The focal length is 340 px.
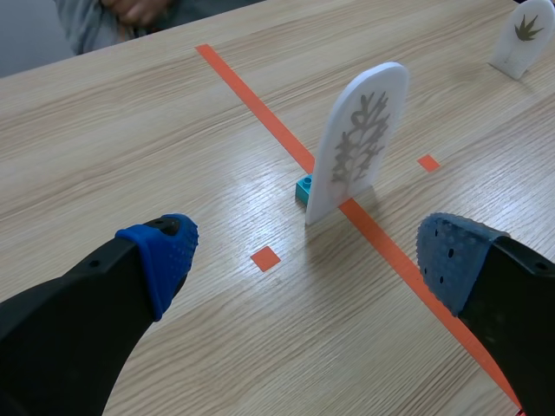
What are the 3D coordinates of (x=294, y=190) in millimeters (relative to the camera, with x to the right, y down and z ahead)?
(14, -25, 343)

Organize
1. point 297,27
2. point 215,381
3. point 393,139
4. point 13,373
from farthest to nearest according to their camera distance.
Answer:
1. point 297,27
2. point 393,139
3. point 215,381
4. point 13,373

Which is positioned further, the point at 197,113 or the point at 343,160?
the point at 197,113

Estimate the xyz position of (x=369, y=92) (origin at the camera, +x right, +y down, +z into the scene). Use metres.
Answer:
(0.061, -0.083, 0.231)

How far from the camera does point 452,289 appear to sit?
0.101m

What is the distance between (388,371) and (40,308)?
257 mm

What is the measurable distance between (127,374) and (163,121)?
0.856ft

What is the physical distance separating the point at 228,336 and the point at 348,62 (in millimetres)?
372

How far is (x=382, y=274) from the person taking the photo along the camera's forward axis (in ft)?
0.990

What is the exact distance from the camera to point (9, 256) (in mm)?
295

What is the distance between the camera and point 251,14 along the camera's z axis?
0.498 metres

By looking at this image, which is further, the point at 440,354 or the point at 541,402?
the point at 440,354

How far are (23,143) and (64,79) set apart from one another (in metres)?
0.105

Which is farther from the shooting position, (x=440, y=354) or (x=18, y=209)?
(x=18, y=209)

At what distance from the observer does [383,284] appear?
0.297 metres

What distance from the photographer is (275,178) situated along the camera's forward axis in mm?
349

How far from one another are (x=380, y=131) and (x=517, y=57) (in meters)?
0.304

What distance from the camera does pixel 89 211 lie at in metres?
0.321

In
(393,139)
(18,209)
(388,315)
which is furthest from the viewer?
(393,139)

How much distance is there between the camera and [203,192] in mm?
337

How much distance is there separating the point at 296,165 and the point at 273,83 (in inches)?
5.18

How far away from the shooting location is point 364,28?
491 millimetres

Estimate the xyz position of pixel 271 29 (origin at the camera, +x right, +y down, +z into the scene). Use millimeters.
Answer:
(-12, -263, 480)
